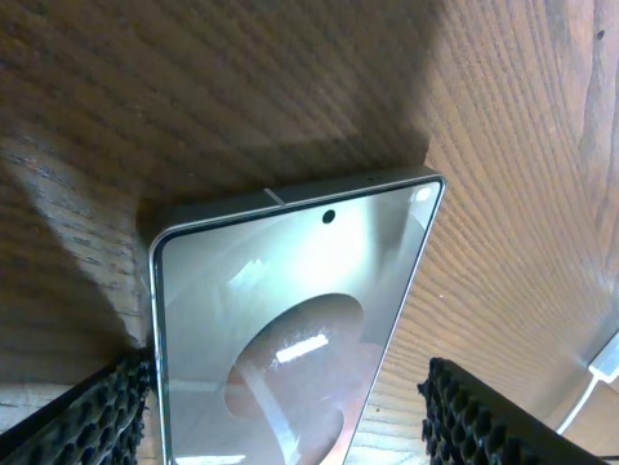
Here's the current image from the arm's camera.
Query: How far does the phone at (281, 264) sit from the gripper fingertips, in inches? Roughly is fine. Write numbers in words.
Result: one inch
